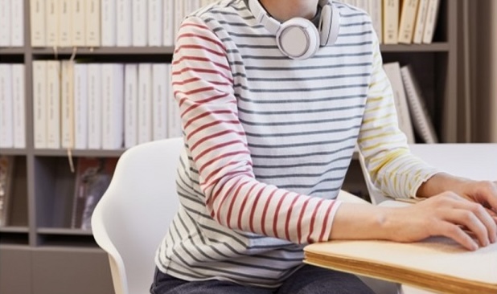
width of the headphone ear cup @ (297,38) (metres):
0.07
